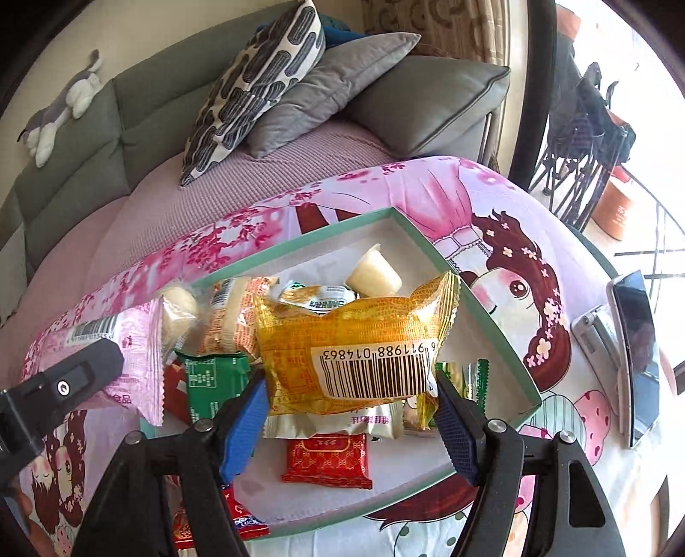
Question: Need depth of the green packet at (213, 378) from the camera. Answer in inches. Tell me briefly.
Answer: Along the camera's viewing axis, the green packet at (213, 378) is 5 inches out.

Question: Need depth of the grey pillow at (325, 86) from the camera. Answer in inches. Tell me briefly.
Answer: Along the camera's viewing axis, the grey pillow at (325, 86) is 14 inches out.

Question: Need depth of the spot at (365, 476) from the camera. Answer in inches. Tell me briefly.
Answer: Along the camera's viewing axis, the spot at (365, 476) is 6 inches out.

Question: Need depth of the jelly cup at (373, 277) from the camera. Answer in inches. Tell me briefly.
Answer: Along the camera's viewing axis, the jelly cup at (373, 277) is 8 inches out.

Question: Need depth of the spot at (184, 318) from the camera. Answer in inches. Tell me briefly.
Answer: Along the camera's viewing axis, the spot at (184, 318) is 7 inches out.

Question: Need depth of the yellow snack packet at (359, 342) from the camera. Answer in inches. Tell me briefly.
Answer: Along the camera's viewing axis, the yellow snack packet at (359, 342) is 4 inches out.

Question: How far is the pink packet at (123, 342) from me, looking through this camera, in inches? Tell me briefly.
Answer: From the lens, the pink packet at (123, 342) is about 3 inches away.

Question: What's the z-distance of the spot at (504, 373) from the camera, in inches? Tell me briefly.
Answer: Relative to the camera, the spot at (504, 373) sits at a depth of 7 inches.

